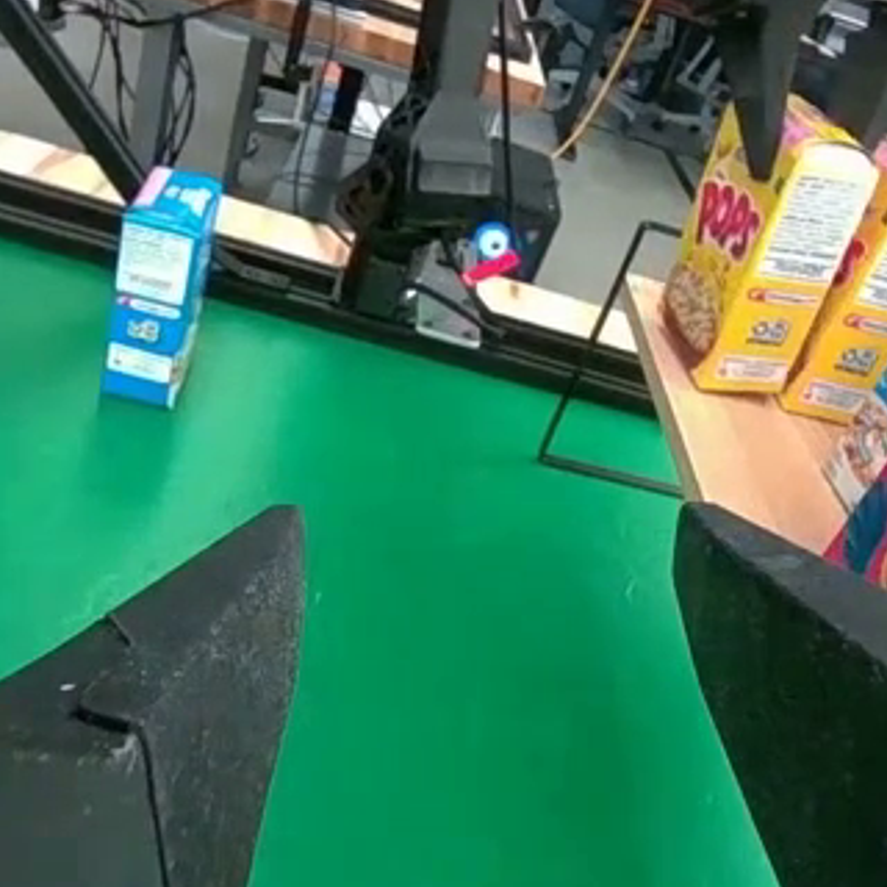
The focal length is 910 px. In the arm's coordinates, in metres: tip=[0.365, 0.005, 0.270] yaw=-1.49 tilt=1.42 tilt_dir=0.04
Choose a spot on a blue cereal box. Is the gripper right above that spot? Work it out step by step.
Blue cereal box: at (170, 220)
Going straight down, the gripper lands: below the picture
Offset right in the picture ≈ -0.117 m
Offset up in the picture ≈ 0.378 m
Picture right, in the arm's axes = (cos(yaw), sin(yaw)) = (cos(-1.49), sin(-1.49)) = (0.081, -0.997)
Picture up, in the arm's axes = (-sin(yaw), cos(yaw)) = (0.997, 0.081)
Move = offset right × picture right + offset up × picture up = -0.117 × (0.081, -0.997) + 0.378 × (0.997, 0.081) = (0.367, 0.147) m
New position = tip + move = (0.365, 0.005) + (0.367, 0.147) = (0.732, 0.152) m
Distance to move = √(0.367² + 0.147²) = 0.395 m
Lined up (within 0.02 m)? 0.395 ≥ 0.02, so no
